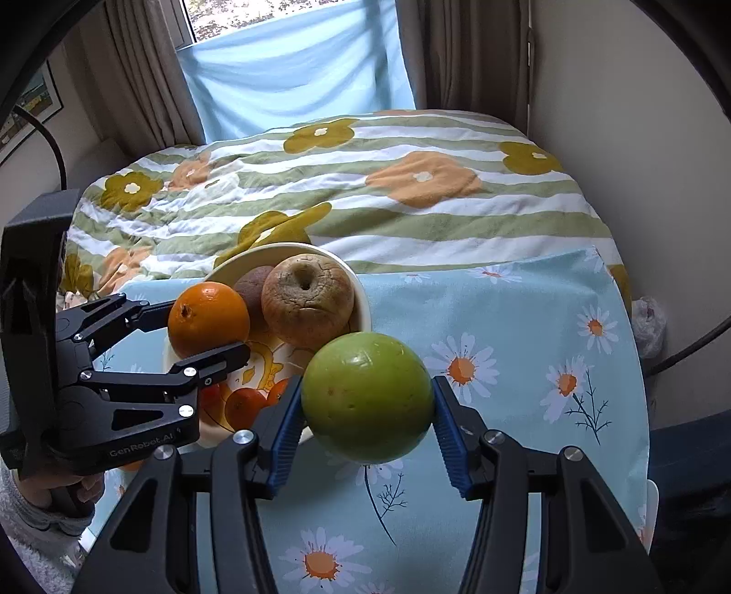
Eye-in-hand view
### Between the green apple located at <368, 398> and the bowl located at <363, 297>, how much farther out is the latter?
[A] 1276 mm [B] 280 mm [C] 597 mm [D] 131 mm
[D]

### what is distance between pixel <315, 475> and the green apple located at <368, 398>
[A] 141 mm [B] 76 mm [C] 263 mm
[A]

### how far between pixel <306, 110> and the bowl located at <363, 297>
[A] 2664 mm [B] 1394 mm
[B]

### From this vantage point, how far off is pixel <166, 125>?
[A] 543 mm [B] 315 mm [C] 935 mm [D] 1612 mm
[C]

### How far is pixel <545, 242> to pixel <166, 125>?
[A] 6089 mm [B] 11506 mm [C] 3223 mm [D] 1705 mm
[D]

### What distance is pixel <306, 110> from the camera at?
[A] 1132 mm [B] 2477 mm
[A]

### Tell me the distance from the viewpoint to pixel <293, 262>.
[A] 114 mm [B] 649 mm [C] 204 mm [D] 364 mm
[C]

